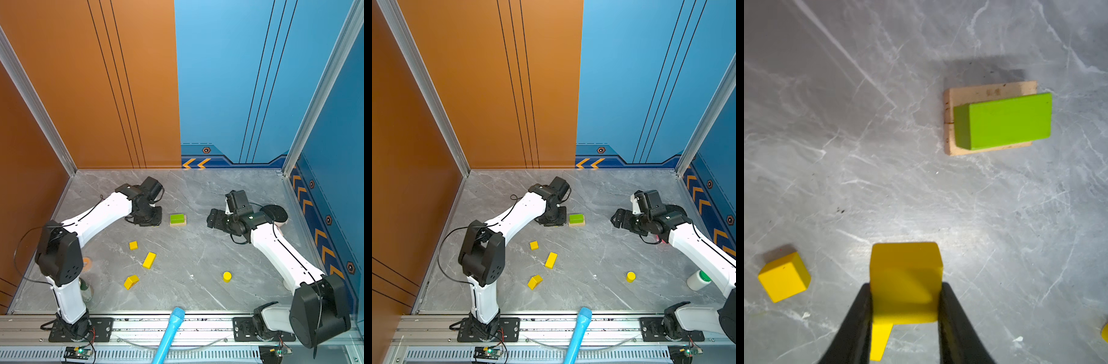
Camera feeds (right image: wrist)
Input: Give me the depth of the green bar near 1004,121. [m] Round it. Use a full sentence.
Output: From the lens, the green bar near 1004,121 is about 0.14 metres away.
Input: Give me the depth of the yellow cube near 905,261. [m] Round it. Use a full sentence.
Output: From the lens, the yellow cube near 905,261 is about 0.08 metres away.
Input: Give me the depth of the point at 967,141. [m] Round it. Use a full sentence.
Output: From the lens, the point at 967,141 is about 0.15 metres away.
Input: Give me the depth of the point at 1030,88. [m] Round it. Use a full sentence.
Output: From the lens, the point at 1030,88 is about 0.18 metres away.
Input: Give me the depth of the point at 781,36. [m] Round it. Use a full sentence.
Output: From the lens, the point at 781,36 is about 0.14 metres away.
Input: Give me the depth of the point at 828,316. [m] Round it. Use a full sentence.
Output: From the lens, the point at 828,316 is about 0.20 metres away.
